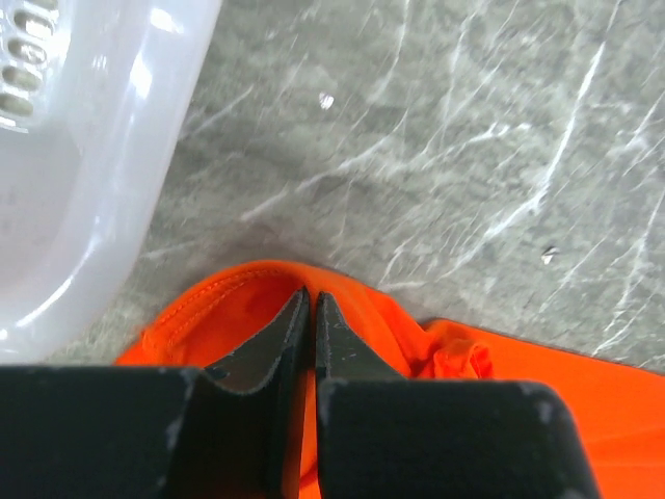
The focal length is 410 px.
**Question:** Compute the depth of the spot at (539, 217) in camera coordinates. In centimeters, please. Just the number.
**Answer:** 25.1

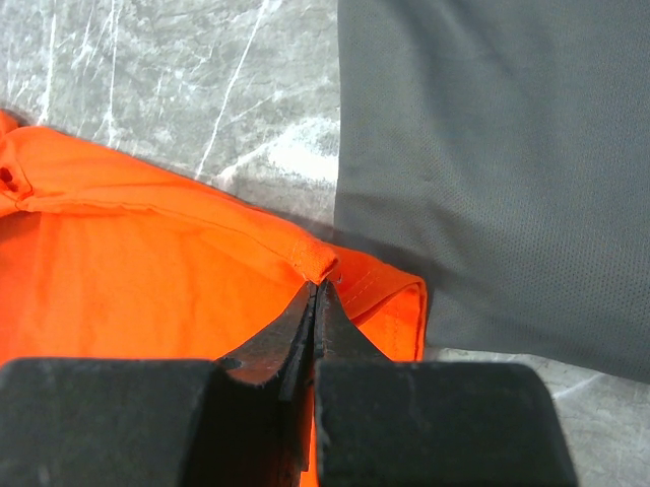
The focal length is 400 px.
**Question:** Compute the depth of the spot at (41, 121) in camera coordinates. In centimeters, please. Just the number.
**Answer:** 40.6

